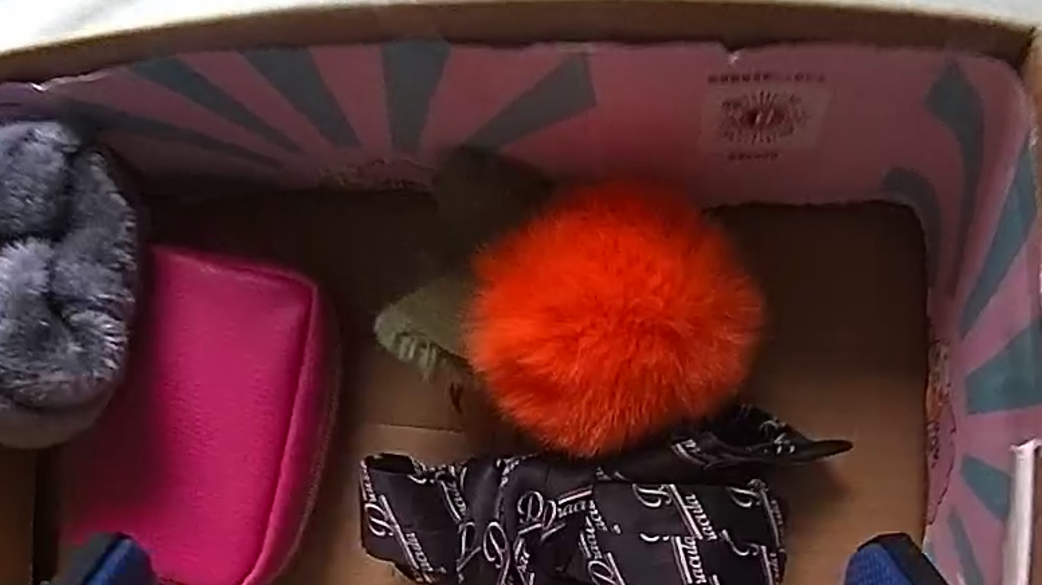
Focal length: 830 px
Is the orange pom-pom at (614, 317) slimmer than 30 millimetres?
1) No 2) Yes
1
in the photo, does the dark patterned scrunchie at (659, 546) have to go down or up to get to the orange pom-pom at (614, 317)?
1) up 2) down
1
